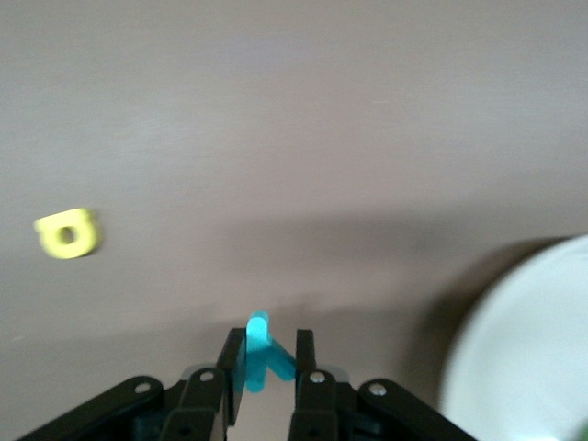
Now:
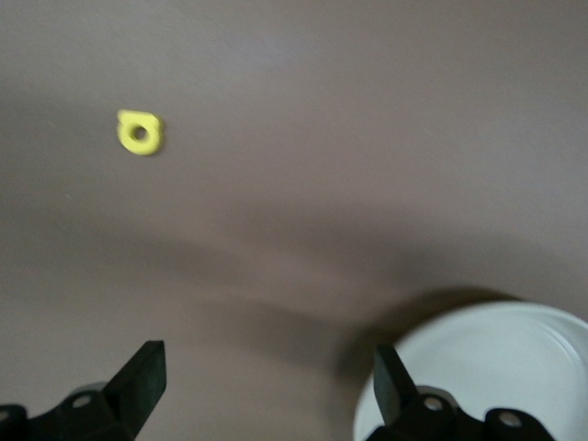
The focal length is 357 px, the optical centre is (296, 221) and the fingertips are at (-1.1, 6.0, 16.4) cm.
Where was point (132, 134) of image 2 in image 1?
[61, 238]
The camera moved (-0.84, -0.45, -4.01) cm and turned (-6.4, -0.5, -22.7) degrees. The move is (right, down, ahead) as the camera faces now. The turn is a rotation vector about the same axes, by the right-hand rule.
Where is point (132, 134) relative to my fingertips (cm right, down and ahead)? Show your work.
Same point in image 1: (61, 238)
Lens distortion: small
With the camera's turn undone = (61, 238) rotated by (6.4, 0.5, 22.7) degrees = (81, 107)
Shift in x = 81 − 132 = -51 px
Pixels from centre = 81 − 296 = -215 px
Depth = (focal length × move right − pixels from centre × move ahead) ÷ shift = (357 × (-0.84) − (-215) × (-4.01)) ÷ (-51) = (-299.88 − 862.15) ÷ (-51) = -1162.03 ÷ (-51) = 22.8 cm
Right of the camera = (x − centre x) × depth ÷ focal length = (132 − 296) × 22.8 ÷ 357 = -10.5 cm
Down from the camera = (y − centre y) × depth ÷ focal length = (134 − 221) × 22.8 ÷ 357 = -5.6 cm
From the fingertips = (right, down, depth) − fingertips = (-10.5, -5.6, 22.8) − (-1.1, 6.0, 16.4) = (-9.4, -11.6, 6.4) cm
Between the fingers? no
